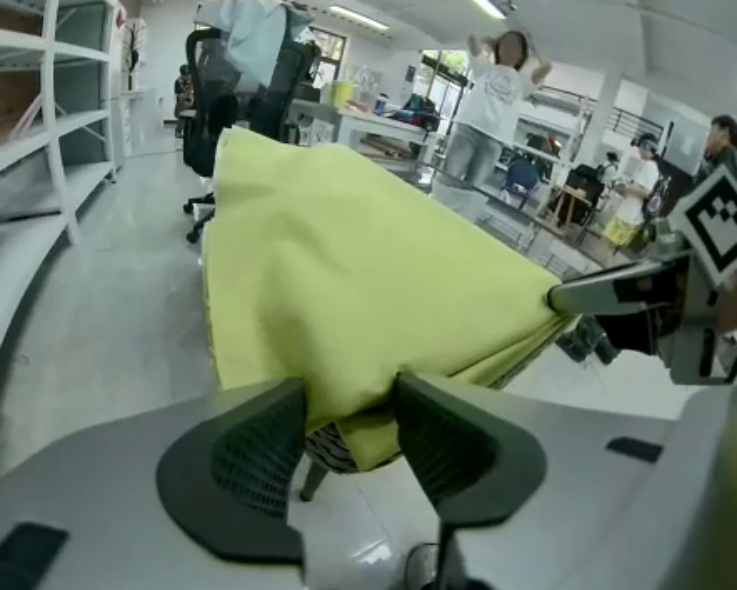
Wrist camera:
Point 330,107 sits 801 mm from the camera.
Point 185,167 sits 1874 mm from the camera.
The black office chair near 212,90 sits 720 mm from the camera.
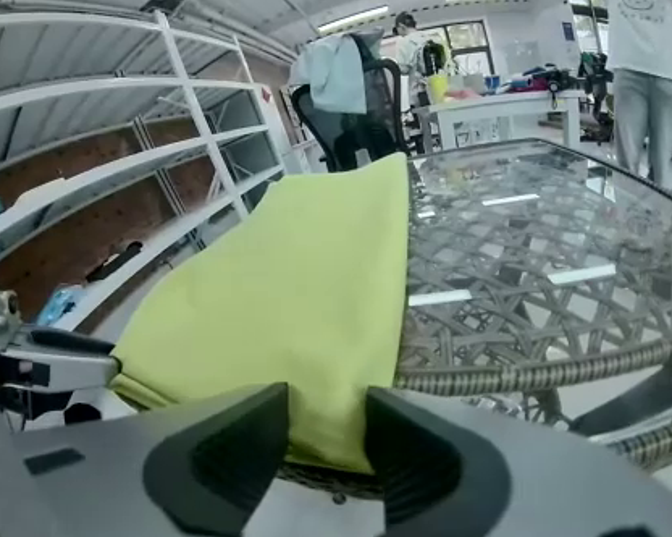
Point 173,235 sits 1117 mm from the camera.
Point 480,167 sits 377 mm from the camera.
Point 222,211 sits 2246 mm from the camera.
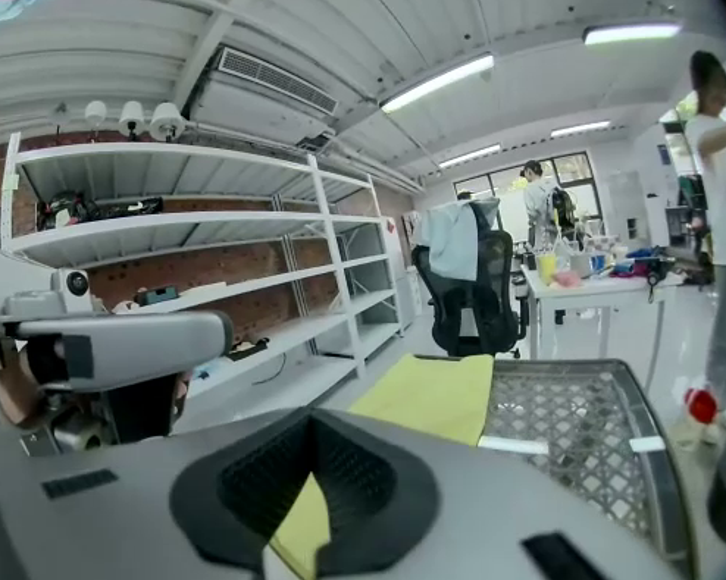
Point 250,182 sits 1558 mm from the camera.
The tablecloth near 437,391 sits 488 mm from the camera.
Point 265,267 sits 1929 mm from the camera.
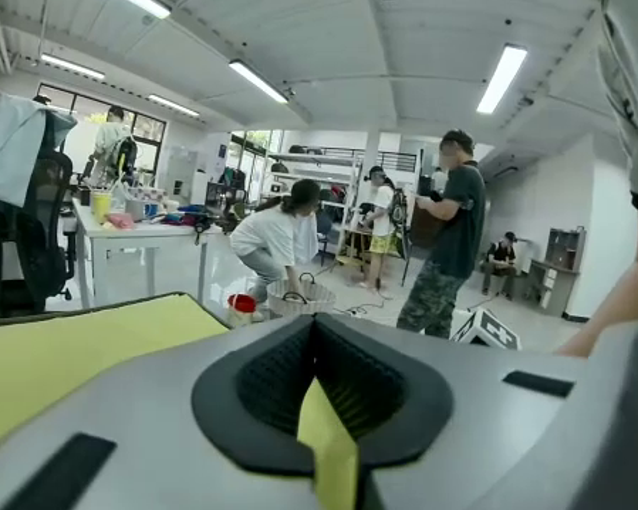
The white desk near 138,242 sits 659 mm from the camera.
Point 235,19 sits 1343 mm from the camera.
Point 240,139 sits 4471 mm from the camera.
